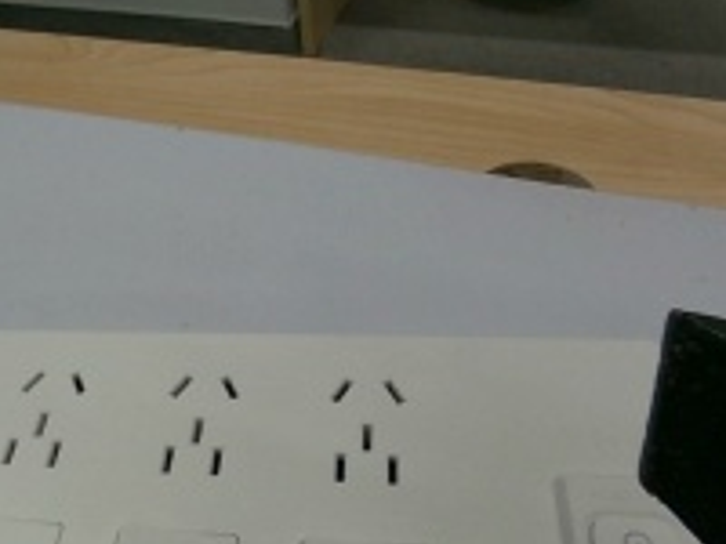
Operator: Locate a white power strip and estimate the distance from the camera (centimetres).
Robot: (313, 527), 18 cm
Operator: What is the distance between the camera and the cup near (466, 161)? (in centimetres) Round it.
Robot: not found
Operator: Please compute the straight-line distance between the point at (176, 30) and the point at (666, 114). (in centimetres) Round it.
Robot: 126 cm
